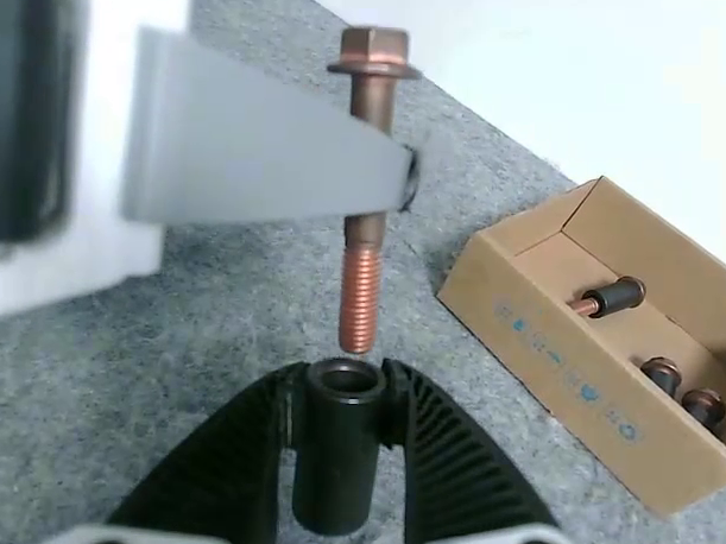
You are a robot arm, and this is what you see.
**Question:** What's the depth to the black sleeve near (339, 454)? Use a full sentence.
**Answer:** The camera sees the black sleeve near (339, 454) at a depth of 0.116 meters.

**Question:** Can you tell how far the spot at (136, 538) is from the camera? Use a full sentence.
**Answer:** The spot at (136, 538) is at a depth of 0.070 meters.

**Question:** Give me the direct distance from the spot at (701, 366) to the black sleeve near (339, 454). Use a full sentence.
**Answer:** The actual distance between the spot at (701, 366) and the black sleeve near (339, 454) is close to 0.301 meters.

